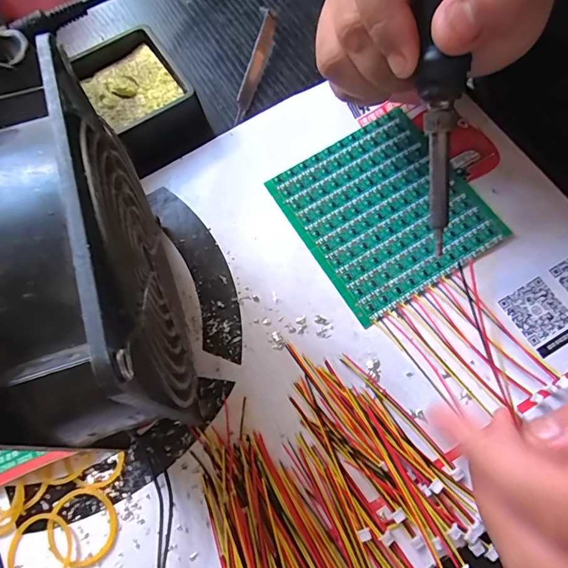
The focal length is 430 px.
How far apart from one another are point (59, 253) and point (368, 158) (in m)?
0.18

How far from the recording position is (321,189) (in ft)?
0.80

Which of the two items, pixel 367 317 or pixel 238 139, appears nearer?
pixel 367 317

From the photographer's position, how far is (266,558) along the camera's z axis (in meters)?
0.18

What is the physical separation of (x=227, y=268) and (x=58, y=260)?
0.12 m

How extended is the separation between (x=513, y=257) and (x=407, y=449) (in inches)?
4.45

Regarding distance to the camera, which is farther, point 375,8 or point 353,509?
point 353,509

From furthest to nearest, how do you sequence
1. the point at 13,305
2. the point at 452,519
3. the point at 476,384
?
the point at 476,384, the point at 452,519, the point at 13,305

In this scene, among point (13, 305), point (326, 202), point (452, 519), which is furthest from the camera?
point (326, 202)

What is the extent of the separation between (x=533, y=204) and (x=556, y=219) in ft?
0.04

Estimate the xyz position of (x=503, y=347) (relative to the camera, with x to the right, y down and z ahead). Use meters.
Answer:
(0.107, 0.031, 0.209)

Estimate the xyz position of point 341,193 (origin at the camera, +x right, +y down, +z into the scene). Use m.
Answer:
(0.032, -0.051, 0.242)

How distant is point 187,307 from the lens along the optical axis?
0.23 metres

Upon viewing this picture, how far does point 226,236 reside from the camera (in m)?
0.24

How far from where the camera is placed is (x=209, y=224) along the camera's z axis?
0.24 metres

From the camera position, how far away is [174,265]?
23.4cm

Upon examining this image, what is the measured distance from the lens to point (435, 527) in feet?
0.59

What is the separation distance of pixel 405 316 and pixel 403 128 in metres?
0.11

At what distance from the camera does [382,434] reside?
0.641ft

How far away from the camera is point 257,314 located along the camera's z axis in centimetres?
22.3

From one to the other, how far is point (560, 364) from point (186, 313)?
18.6 centimetres

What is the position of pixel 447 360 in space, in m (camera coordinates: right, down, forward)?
(0.079, 0.037, 0.208)

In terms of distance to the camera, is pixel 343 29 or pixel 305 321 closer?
pixel 343 29
